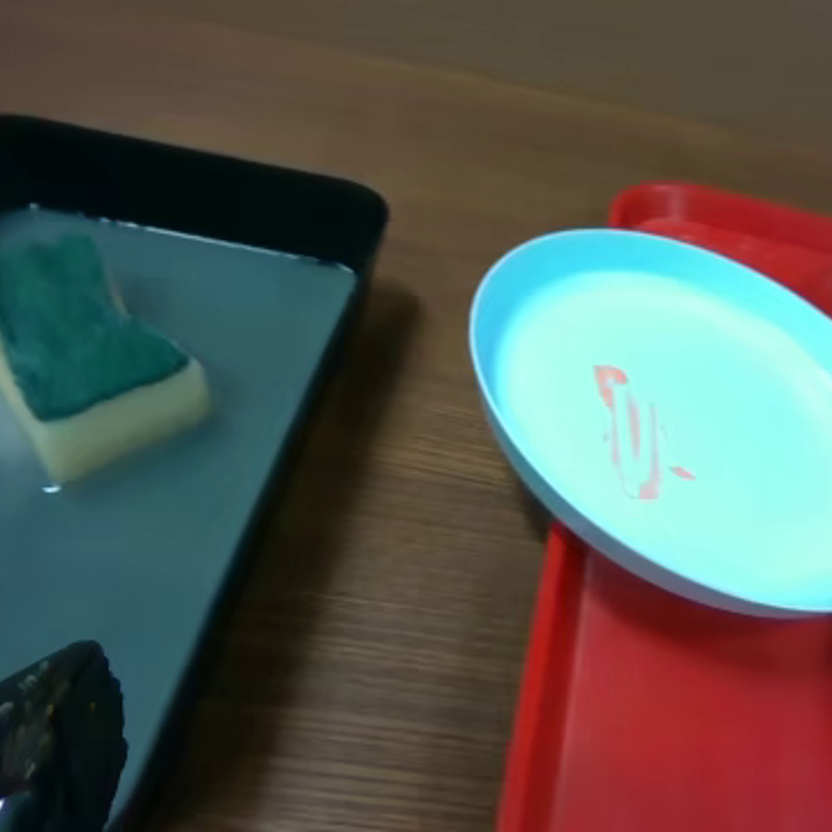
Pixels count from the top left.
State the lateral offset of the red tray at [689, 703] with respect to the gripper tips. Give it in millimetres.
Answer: right 57 millimeters
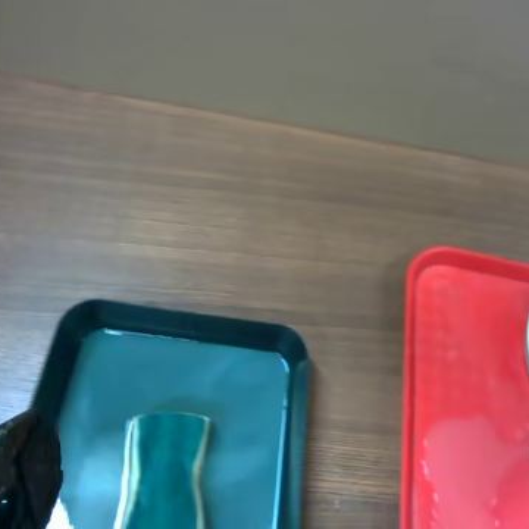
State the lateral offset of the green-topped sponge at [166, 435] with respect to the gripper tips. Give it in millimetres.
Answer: left 89 millimeters
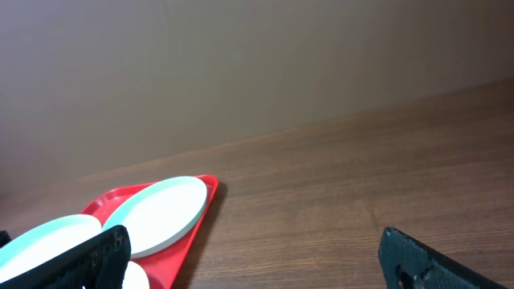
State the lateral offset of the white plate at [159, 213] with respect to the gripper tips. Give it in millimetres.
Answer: left 168 millimeters
